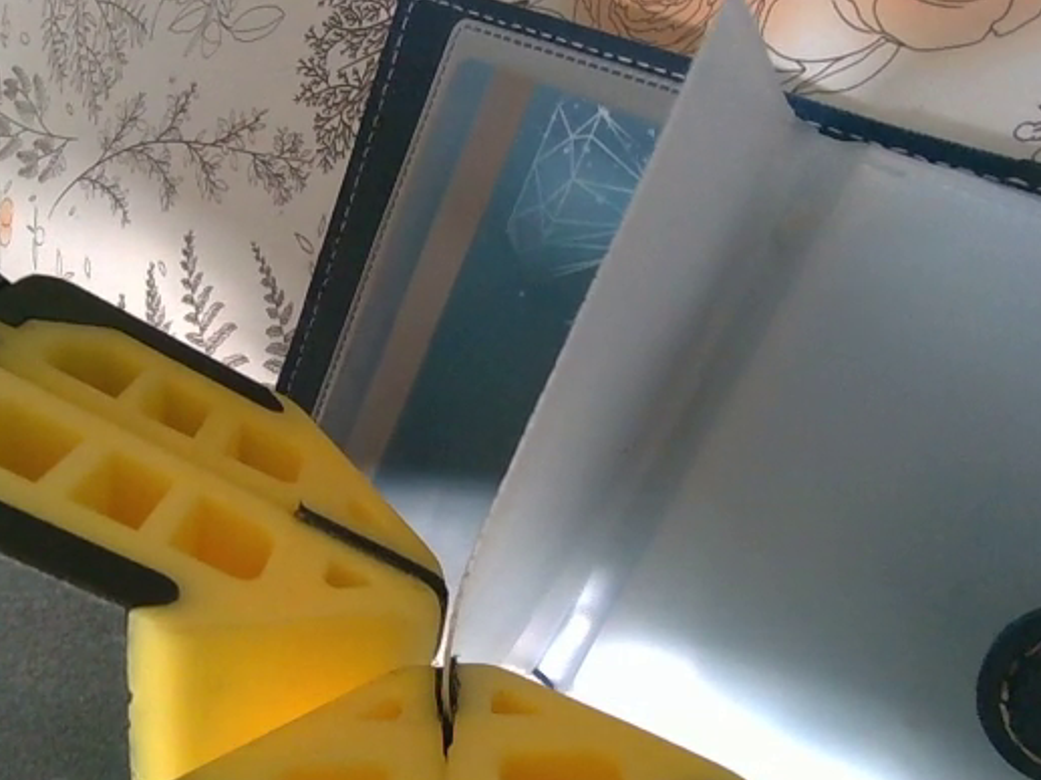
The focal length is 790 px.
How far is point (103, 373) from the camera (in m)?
0.10
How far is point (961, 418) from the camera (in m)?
0.10
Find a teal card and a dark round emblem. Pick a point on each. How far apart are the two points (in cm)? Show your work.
Teal card: at (570, 188), depth ≈ 14.0 cm
Dark round emblem: at (1037, 698), depth ≈ 9.7 cm
Gap in the image plane ≈ 9.1 cm
Depth gap = 14.0 - 9.7 = 4.3 cm
Straight-line distance = sqrt(gap in the image plane^2 + depth gap^2) = sqrt(9.1^2 + 4.3^2) = 10.1 cm
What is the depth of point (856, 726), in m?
0.11
